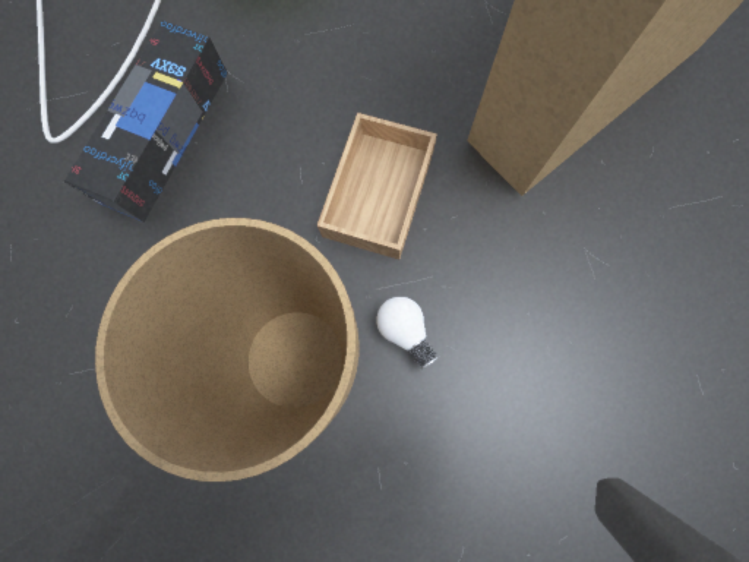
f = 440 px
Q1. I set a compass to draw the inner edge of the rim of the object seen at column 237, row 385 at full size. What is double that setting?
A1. ~7 cm.

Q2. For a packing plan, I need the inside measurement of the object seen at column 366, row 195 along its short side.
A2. ~4 cm.

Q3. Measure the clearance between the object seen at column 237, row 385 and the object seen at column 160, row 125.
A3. ~8 cm.

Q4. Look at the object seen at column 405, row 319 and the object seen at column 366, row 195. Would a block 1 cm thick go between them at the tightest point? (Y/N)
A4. Y.

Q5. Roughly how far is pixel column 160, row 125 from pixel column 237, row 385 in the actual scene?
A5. ~14 cm.

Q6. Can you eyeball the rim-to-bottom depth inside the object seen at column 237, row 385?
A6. ~10 cm.

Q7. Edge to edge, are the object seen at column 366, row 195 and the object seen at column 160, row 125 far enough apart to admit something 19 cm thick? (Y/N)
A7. N.

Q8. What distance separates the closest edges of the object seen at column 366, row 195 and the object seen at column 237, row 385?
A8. ~4 cm.

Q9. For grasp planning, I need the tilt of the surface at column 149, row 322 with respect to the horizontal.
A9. ~88°.

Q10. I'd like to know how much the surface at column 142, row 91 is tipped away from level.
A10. ~0°.

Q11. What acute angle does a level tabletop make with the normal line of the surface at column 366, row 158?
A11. ~90°.

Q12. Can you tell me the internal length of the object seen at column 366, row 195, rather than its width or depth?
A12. ~6 cm.

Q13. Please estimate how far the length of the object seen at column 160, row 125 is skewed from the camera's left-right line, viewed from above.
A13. ~67°.

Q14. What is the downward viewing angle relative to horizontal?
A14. ~77°.

